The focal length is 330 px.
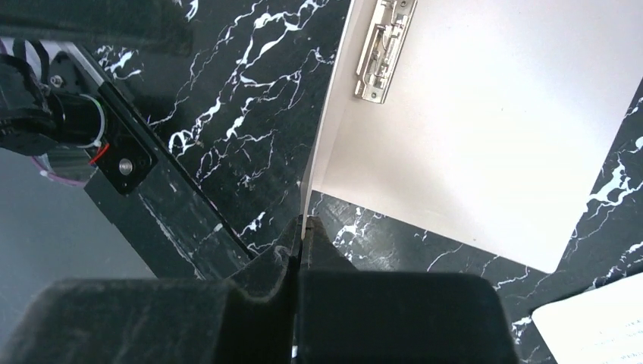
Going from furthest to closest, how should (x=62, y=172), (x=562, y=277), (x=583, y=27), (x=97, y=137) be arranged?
(x=62, y=172) → (x=97, y=137) → (x=562, y=277) → (x=583, y=27)

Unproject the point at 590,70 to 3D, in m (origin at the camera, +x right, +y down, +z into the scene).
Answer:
(0.229, -0.098, 0.277)

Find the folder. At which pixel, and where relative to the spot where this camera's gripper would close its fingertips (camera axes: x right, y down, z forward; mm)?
(470,129), offset (146, -70, 156)

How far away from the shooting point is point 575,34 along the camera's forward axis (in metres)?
0.277

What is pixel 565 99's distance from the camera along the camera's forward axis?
11.18 inches

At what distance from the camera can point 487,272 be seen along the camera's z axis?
314 mm

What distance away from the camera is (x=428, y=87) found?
12.16 inches

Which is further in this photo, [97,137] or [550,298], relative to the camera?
[97,137]

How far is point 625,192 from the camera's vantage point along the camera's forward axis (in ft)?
0.918

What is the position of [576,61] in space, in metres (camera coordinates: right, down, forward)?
(0.219, -0.106, 0.279)

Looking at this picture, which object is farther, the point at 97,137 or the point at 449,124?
the point at 97,137

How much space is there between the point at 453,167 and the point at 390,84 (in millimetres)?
99

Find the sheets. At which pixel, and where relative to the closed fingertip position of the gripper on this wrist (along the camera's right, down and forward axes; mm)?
(599, 327), offset (254, 108, 139)

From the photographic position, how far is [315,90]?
34.4 centimetres

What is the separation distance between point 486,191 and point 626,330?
16.4 cm

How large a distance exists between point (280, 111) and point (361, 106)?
0.090m

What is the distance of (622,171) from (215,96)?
0.400 metres

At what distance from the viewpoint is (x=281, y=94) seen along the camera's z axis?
1.158 ft

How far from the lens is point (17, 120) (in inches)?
11.68
